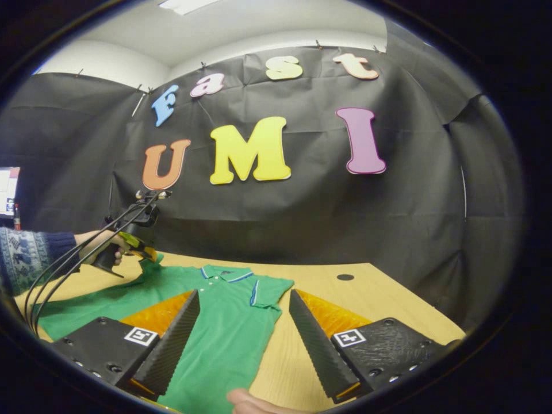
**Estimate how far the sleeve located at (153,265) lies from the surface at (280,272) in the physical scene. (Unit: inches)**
approximately 16.3 in

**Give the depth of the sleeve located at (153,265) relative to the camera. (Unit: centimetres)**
approximately 43.3 cm

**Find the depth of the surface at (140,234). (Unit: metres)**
approximately 0.316 m

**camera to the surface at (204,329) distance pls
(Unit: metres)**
approximately 0.240 m

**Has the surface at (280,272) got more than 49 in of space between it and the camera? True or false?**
false

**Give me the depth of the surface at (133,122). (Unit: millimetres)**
approximately 864 mm

